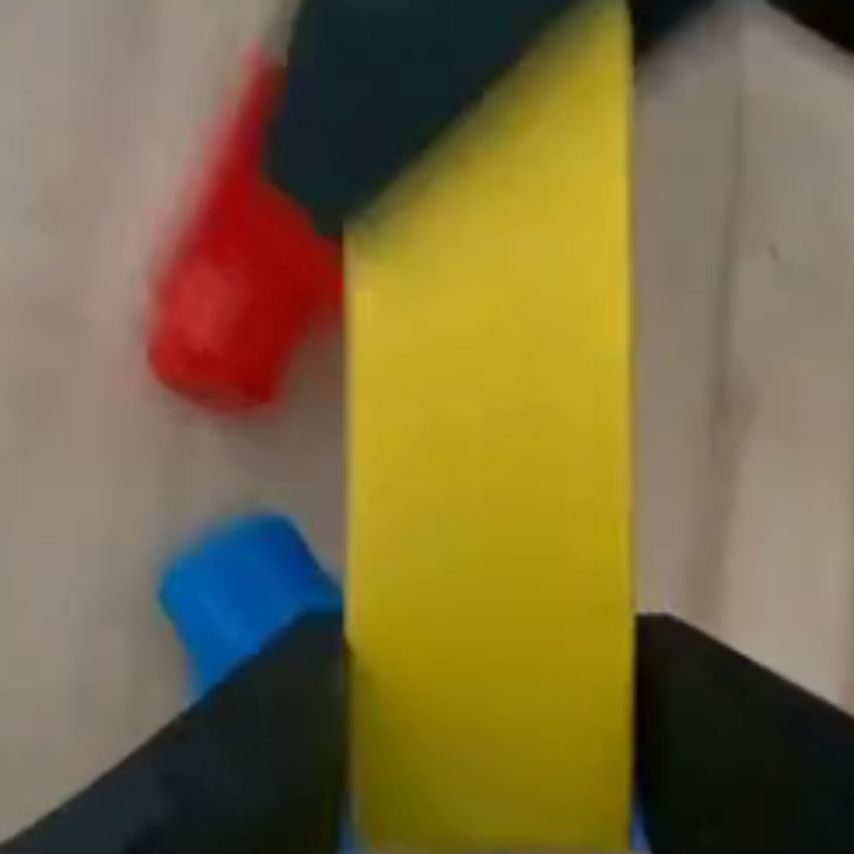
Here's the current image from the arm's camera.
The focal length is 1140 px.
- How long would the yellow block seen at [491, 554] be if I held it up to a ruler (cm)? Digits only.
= 6.4
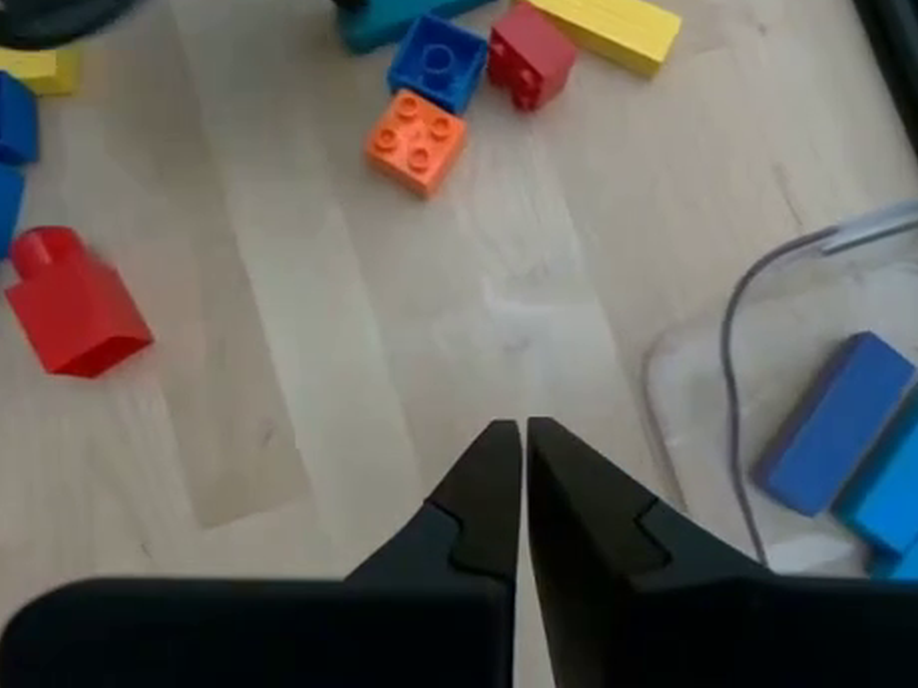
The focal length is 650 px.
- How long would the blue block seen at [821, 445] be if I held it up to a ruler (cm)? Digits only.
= 7.7
